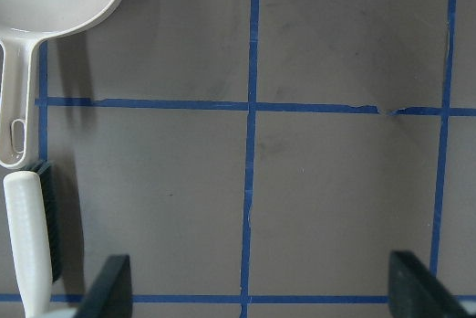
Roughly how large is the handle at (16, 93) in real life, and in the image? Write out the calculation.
True size ≈ 13.3 cm
Opposite edges: (16, 168), (17, 39)
Size in the image = √((17 − 16)² + (168 − 39)²) = 129 px
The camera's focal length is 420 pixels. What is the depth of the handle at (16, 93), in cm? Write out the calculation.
Distance from the camera = focal length × true size / size in the image = 420 × 13.3 / 129 = 43.3 cm
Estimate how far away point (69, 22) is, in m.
0.485
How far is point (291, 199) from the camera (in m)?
0.513
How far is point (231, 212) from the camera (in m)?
0.511
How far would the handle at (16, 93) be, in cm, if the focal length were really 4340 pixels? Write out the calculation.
Distance from the camera = focal length × true size / size in the image = 4340 × 13.3 / 129 = 447.5 cm
